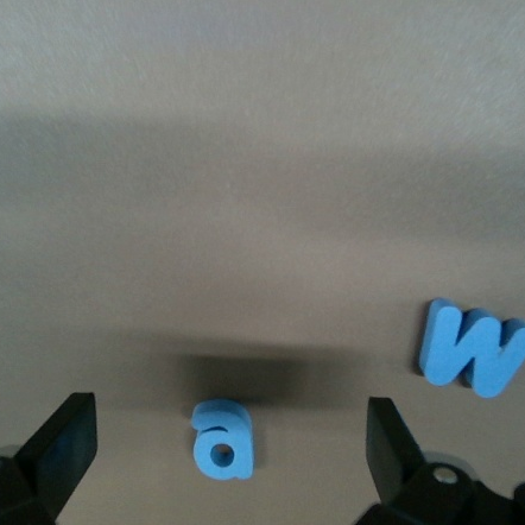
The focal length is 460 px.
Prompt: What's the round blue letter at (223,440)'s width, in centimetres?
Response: Roughly 2.3 centimetres

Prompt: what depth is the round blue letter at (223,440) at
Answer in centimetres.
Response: Roughly 18.3 centimetres

